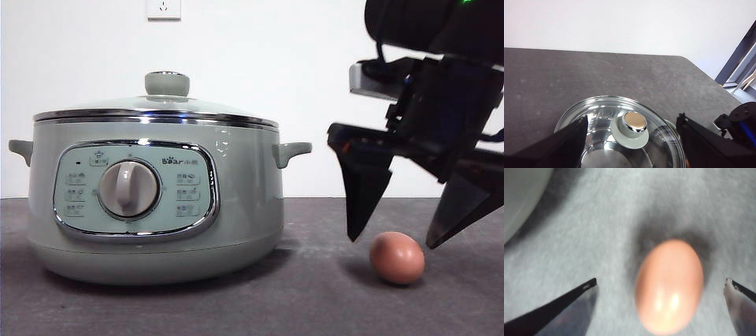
The pot @ column 523, row 173, left of the hand or right of it? Reply in plain English. Left.
What's the along-axis gap between the gripper tips and the pot @ column 523, row 173 (centimeters)? Reply in plain English. 2.0 cm forward.
